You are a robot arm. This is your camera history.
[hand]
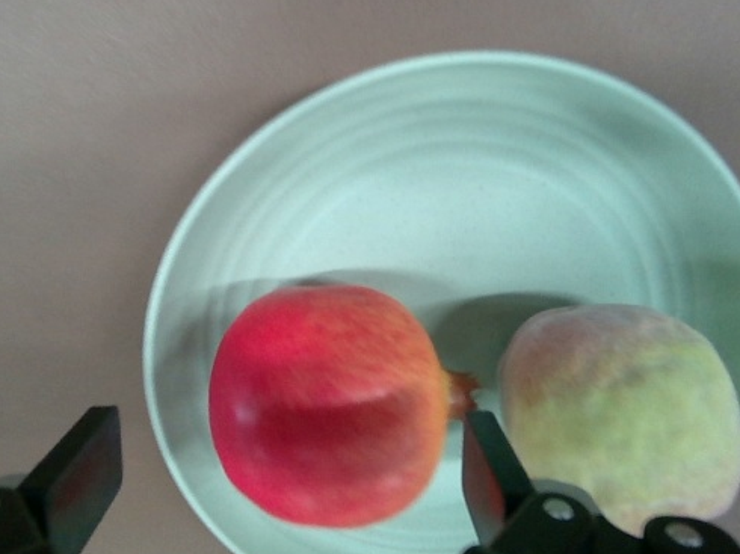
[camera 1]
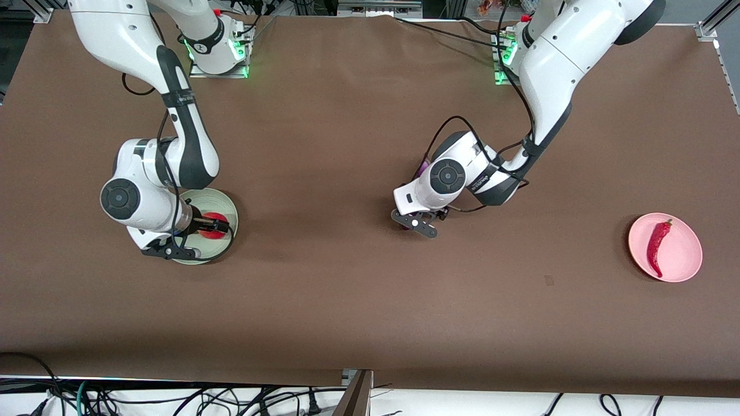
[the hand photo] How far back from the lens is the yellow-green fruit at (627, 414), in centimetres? The camera sees the yellow-green fruit at (627, 414) at a depth of 15.1 cm.
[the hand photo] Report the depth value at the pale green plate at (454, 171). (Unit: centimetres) The pale green plate at (454, 171) appears at a camera distance of 21.5 cm.
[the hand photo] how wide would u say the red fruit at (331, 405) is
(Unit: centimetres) Edge to edge, the red fruit at (331, 405) spans 7.6 cm.
